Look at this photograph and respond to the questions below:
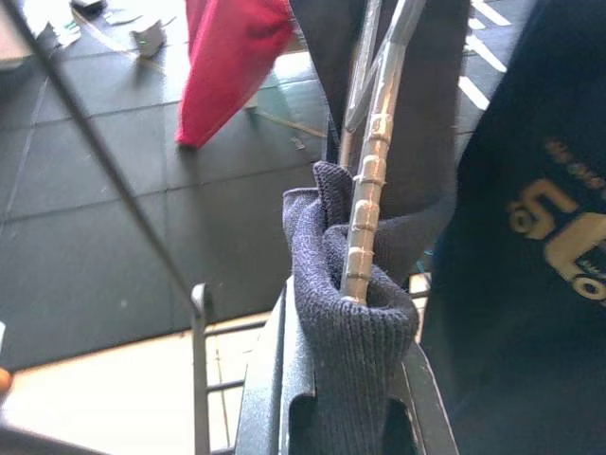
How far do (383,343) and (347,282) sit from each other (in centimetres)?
1.3

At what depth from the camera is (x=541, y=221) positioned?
0.279 m

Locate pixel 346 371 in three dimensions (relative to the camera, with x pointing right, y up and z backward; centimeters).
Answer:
(0.6, -2.4, -6.3)

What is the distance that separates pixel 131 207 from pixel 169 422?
54.4 cm

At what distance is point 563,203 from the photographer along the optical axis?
0.260 metres

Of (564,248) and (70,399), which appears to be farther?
(70,399)

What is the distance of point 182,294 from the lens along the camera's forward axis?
723 millimetres

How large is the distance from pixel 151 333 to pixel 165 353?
5.8 cm

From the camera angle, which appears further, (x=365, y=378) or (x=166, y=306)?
(x=166, y=306)

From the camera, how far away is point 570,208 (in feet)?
0.842

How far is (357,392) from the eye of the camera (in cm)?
6.3

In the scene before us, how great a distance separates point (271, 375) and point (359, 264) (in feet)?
0.083

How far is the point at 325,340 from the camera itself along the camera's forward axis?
0.064m

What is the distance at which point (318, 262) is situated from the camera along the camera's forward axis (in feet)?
0.242

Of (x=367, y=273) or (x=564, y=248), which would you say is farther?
(x=564, y=248)

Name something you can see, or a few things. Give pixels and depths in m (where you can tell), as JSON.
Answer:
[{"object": "ribbed metal hanger", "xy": [372, 180]}, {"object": "dark knit garment", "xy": [351, 332], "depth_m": 0.062}]

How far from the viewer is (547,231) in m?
0.276

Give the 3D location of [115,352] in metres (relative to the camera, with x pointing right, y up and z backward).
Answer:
(-0.456, -0.299, -0.914)
